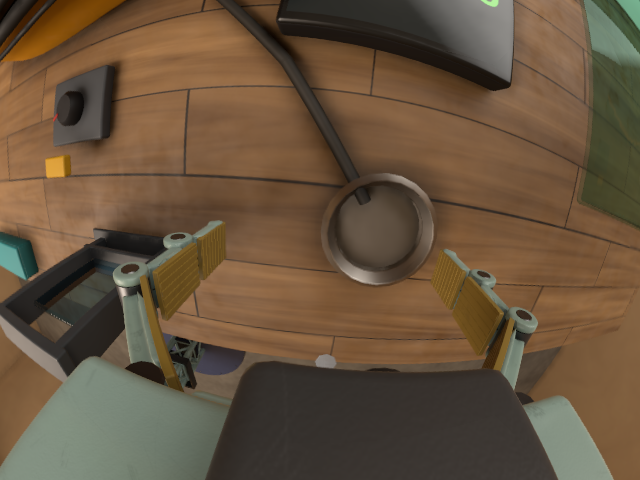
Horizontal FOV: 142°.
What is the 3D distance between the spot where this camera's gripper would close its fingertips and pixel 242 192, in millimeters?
110

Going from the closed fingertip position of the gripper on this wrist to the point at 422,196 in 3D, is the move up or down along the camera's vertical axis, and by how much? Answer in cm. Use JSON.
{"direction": "up", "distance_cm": 4.9}

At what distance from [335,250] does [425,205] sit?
0.094 meters

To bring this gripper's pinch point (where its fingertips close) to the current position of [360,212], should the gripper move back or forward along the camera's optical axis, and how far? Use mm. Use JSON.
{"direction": "forward", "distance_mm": 39}

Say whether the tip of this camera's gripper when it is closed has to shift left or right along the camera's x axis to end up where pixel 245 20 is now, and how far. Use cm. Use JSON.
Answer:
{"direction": "left", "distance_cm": 7.8}

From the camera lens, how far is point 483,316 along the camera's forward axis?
0.126 meters

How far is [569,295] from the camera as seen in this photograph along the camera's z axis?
0.932 feet

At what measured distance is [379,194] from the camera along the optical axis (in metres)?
0.237

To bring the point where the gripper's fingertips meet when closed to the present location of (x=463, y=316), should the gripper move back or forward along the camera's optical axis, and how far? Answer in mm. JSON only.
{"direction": "back", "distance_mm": 58}

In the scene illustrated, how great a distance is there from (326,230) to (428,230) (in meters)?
0.097

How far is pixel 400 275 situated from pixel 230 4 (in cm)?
31.7

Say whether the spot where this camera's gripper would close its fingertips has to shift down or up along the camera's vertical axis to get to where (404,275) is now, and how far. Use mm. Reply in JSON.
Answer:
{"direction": "down", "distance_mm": 24}

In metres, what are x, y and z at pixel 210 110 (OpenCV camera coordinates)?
(-0.106, -0.125, 0.214)

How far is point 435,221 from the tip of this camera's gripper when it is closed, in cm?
10.1

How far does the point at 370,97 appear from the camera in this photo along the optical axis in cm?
20.8

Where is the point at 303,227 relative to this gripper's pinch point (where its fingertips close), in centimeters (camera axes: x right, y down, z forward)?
(-2.6, -2.3, 5.0)

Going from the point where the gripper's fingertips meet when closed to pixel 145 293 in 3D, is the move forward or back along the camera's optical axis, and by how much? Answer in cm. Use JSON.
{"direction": "back", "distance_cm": 10.9}

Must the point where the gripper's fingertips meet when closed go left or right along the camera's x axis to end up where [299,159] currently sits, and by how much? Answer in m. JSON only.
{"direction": "left", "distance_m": 0.029}

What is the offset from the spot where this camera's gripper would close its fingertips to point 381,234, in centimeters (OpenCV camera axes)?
(5.1, -1.6, 4.5)

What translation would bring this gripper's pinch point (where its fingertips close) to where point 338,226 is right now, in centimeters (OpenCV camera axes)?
(0.8, -2.4, 4.5)
